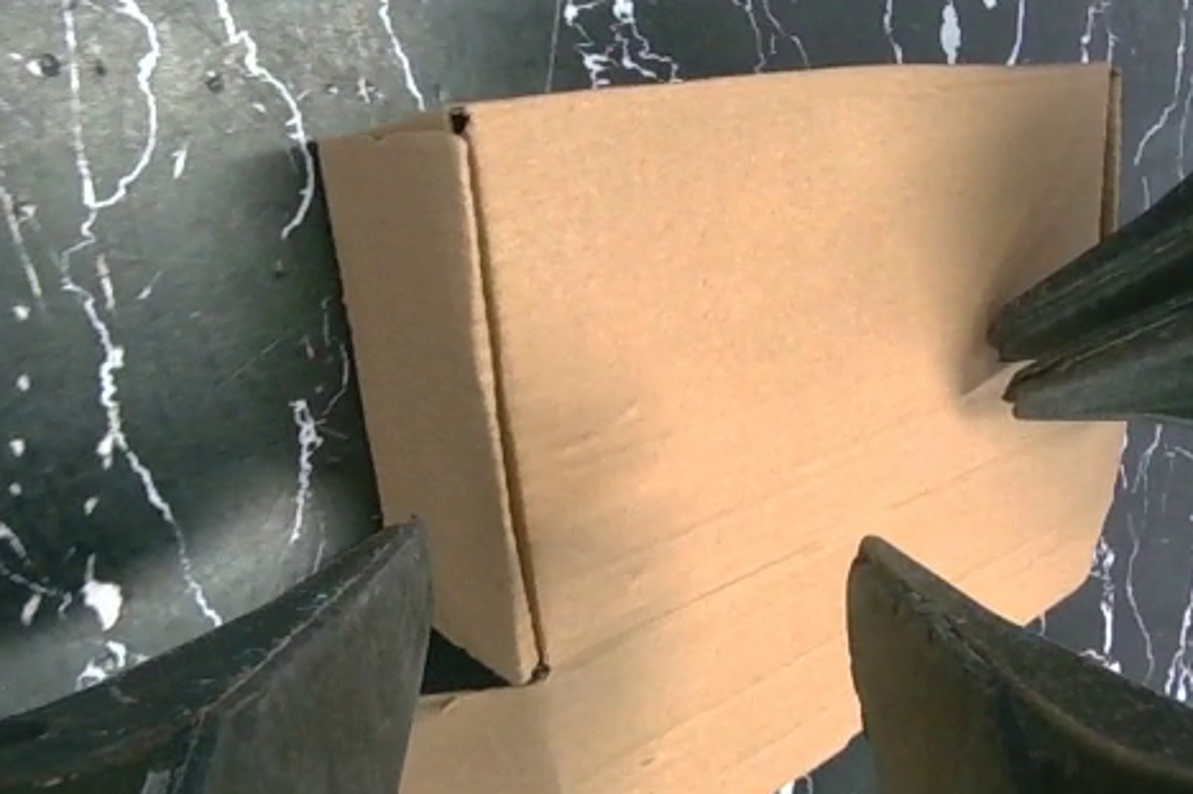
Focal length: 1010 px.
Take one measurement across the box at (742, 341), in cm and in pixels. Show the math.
Real span ~ 14.0 cm
Edge pixels: (713, 82), (793, 777)
Apparent span = sqrt((793 - 713)**2 + (777 - 82)**2) = 700 px
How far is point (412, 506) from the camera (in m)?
0.18
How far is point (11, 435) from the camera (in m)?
0.16
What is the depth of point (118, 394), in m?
0.17
